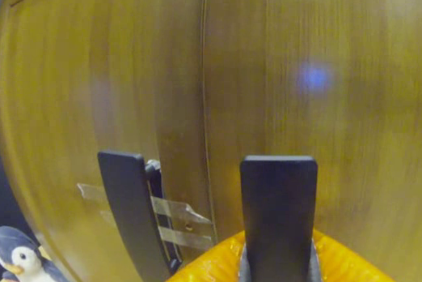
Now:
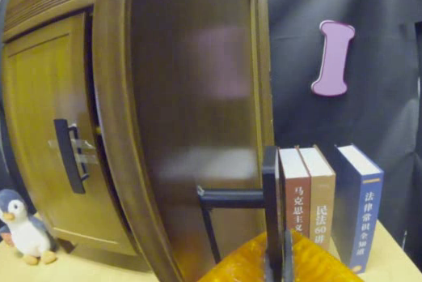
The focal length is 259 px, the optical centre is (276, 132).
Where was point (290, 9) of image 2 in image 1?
hidden
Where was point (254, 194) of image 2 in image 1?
moved
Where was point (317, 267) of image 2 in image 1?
on the gripper
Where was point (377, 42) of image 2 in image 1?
out of view
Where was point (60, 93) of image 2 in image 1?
[112, 79]
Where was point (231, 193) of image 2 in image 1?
moved
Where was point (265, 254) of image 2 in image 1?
on the gripper
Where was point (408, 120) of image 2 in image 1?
out of view
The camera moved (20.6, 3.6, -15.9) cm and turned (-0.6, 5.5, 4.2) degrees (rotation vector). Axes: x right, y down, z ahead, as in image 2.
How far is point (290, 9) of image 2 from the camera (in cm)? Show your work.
In image 1: hidden, so can't triangulate
Depth ≈ 85.6 cm
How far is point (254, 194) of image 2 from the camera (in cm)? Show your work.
In image 1: it moved, so can't triangulate
Depth ≈ 12.4 cm
